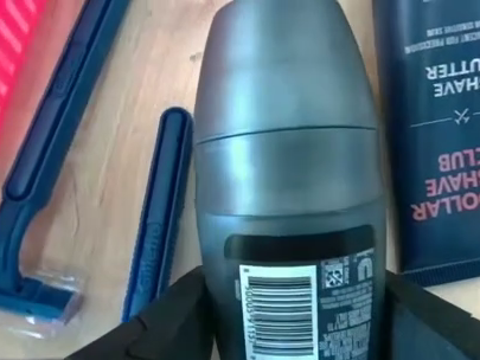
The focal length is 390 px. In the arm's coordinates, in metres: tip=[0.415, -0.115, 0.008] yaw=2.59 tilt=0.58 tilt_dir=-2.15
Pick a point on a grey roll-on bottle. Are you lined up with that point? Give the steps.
Grey roll-on bottle: at (290, 188)
Spot straight below the gripper: (291, 283)
Gap right in the picture ~ -0.004 m
Gap up in the picture ~ 0.015 m
Picture right, in the arm's axes = (cos(yaw), sin(yaw)) = (cos(2.59), sin(2.59)) = (-0.852, 0.524)
Picture up, in the arm's axes = (-sin(yaw), cos(yaw)) = (-0.524, -0.852)
Move = gap right * picture right + gap up * picture up = -0.004 * (-0.852, 0.524) + 0.015 * (-0.524, -0.852) = (-0.004, -0.015) m
New position = tip + move = (0.415, -0.115) + (-0.004, -0.015) = (0.411, -0.130) m
Length of the move = sqrt((-0.004)**2 + (-0.015)**2) = 0.016 m
Lined up (within 0.02 m)? 0.016 < 0.02, so yes
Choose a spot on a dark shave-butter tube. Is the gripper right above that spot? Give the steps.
Dark shave-butter tube: at (461, 130)
Spot straight below the gripper: (291, 283)
Gap right in the picture ~ 0.045 m
Gap up in the picture ~ 0.038 m
Picture right, in the arm's axes = (cos(yaw), sin(yaw)) = (cos(2.59), sin(2.59)) = (-0.852, 0.524)
Picture up, in the arm's axes = (-sin(yaw), cos(yaw)) = (-0.524, -0.852)
Move = gap right * picture right + gap up * picture up = 0.045 * (-0.852, 0.524) + 0.038 * (-0.524, -0.852) = (-0.058, -0.009) m
New position = tip + move = (0.415, -0.115) + (-0.058, -0.009) = (0.357, -0.124) m
Length of the move = sqrt((-0.058)**2 + (-0.009)**2) = 0.059 m
Lined up (within 0.02 m)? 0.059 >= 0.02, so no
